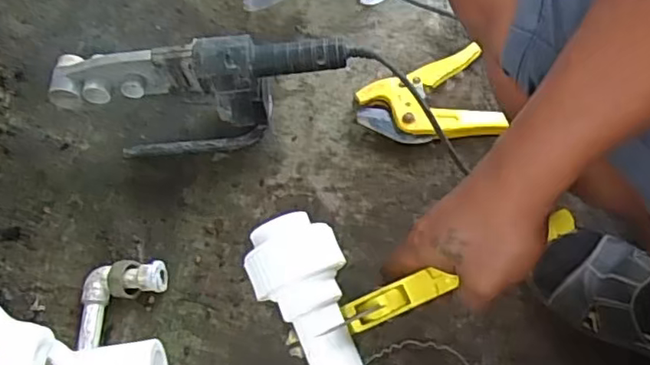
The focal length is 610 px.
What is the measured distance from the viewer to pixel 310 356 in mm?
392

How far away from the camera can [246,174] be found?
71.1cm

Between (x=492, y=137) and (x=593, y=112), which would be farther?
(x=492, y=137)

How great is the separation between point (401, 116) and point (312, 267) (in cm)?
36.7

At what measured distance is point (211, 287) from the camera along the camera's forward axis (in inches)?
25.94

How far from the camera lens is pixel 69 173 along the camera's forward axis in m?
0.712

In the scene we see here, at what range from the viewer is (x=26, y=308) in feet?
2.118

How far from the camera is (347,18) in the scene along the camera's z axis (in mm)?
806

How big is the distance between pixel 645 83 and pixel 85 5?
0.725m

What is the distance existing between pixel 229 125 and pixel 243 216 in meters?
0.116

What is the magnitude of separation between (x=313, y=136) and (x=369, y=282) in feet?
0.629

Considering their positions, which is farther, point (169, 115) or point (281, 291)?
point (169, 115)

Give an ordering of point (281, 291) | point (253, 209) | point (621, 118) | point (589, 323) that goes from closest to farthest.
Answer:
point (621, 118), point (281, 291), point (589, 323), point (253, 209)

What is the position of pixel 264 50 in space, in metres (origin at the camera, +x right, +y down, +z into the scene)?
(-0.064, -0.141, 0.649)

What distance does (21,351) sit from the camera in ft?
0.649

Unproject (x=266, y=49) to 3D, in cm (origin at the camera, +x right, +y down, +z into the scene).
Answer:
(-6.2, -14.2, 64.9)

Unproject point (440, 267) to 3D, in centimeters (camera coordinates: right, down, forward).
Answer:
(7.5, 5.5, 39.4)

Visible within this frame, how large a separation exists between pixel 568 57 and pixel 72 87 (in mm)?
513

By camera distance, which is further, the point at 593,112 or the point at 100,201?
the point at 100,201

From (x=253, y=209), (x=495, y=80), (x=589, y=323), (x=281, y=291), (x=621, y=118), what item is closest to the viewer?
(x=621, y=118)

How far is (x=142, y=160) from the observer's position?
71.6 cm

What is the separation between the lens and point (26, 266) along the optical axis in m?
0.666

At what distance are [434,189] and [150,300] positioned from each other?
34.1 cm
